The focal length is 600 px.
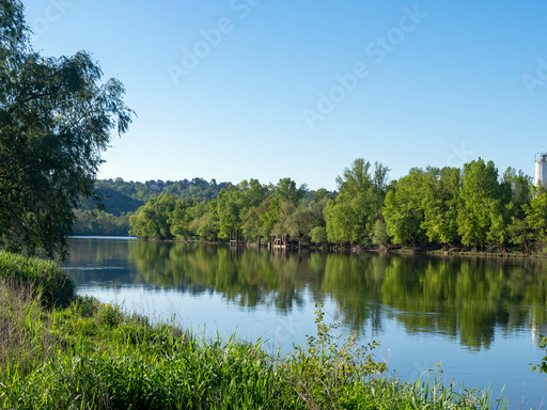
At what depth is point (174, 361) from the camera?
7752 mm

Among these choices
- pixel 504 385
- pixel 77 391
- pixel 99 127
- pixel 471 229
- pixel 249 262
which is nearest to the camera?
pixel 77 391

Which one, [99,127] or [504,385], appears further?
[99,127]

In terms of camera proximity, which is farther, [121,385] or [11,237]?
[11,237]

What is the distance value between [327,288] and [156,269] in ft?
64.0

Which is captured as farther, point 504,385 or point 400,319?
point 400,319

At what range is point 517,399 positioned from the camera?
11.4 m

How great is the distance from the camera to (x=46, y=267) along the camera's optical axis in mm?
17912

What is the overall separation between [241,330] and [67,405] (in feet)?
43.5

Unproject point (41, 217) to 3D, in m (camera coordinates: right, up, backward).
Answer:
(-9.37, -0.54, -24.40)

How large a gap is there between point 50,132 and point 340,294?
15.6 meters

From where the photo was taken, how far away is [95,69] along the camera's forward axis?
87.0ft

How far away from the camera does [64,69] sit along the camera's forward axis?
2516cm

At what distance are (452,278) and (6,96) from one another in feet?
97.6

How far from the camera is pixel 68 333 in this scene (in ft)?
35.4

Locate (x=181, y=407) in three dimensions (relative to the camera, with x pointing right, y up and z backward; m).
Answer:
(-1.02, -2.25, -6.53)

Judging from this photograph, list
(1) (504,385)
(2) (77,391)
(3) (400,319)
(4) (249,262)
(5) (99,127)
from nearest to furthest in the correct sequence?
(2) (77,391), (1) (504,385), (3) (400,319), (5) (99,127), (4) (249,262)

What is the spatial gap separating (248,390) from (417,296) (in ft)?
77.3

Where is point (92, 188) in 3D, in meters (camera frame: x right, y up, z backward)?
(-7.75, 0.67, -25.90)

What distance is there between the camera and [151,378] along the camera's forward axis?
7.00 meters

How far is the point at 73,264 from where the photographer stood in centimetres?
5113

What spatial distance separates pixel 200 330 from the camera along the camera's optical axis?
17322mm

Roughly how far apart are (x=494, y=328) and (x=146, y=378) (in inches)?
625
